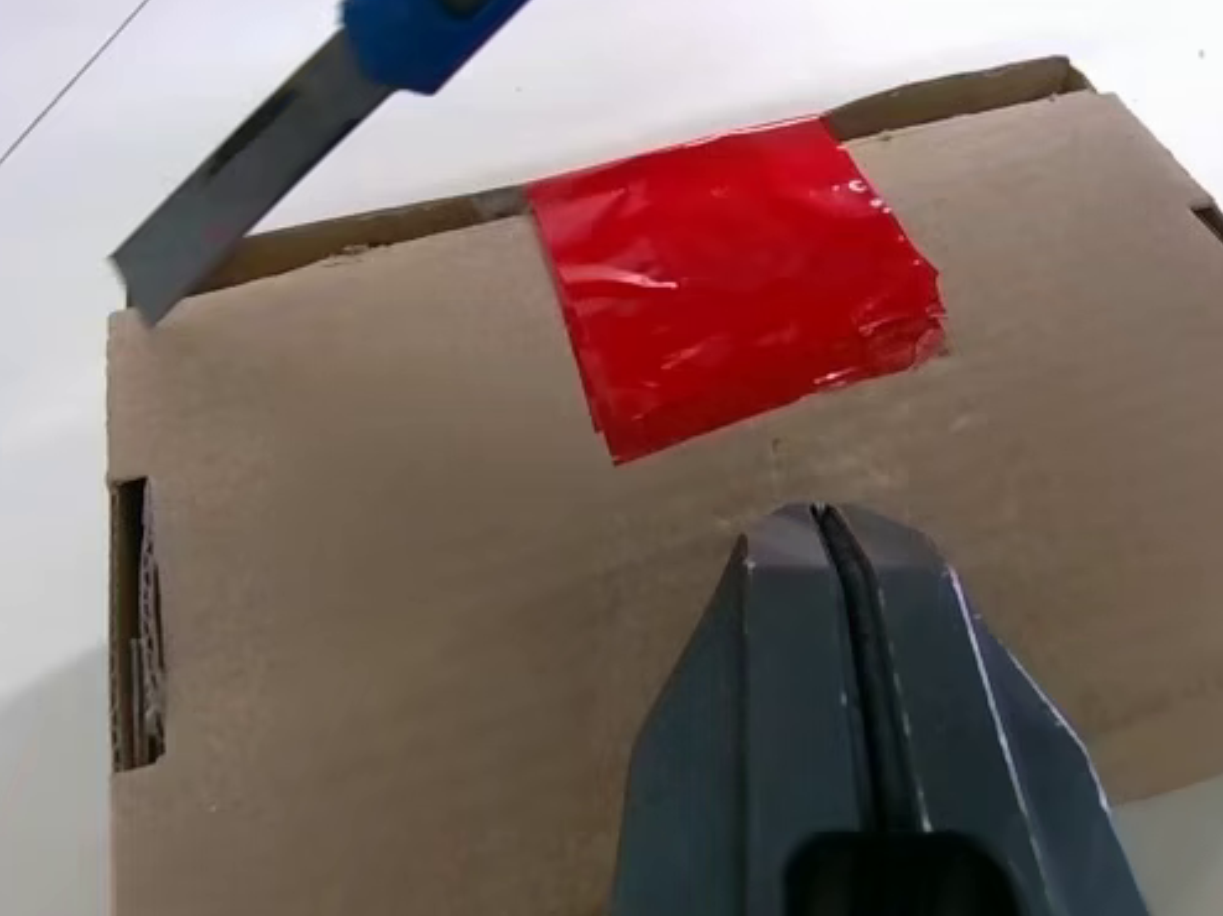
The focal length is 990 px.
Side to side, the width of the red tape is about 4.5 centimeters.
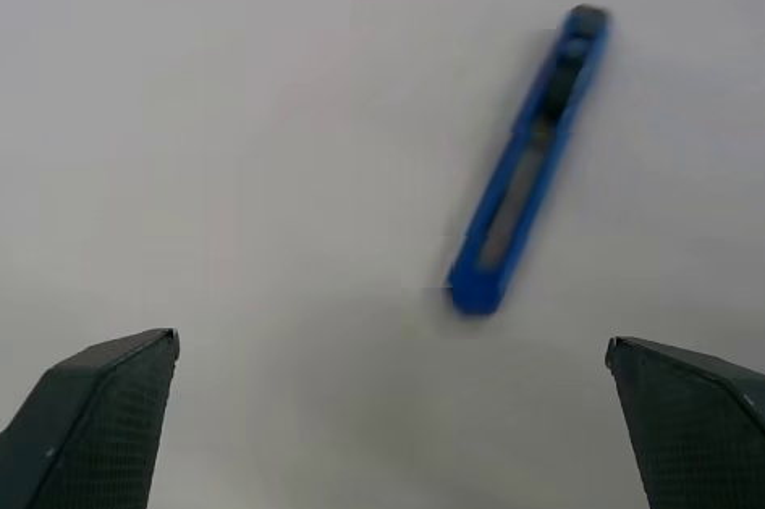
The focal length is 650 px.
Side to side, the width of the blue cutter is about 1.6 centimeters.
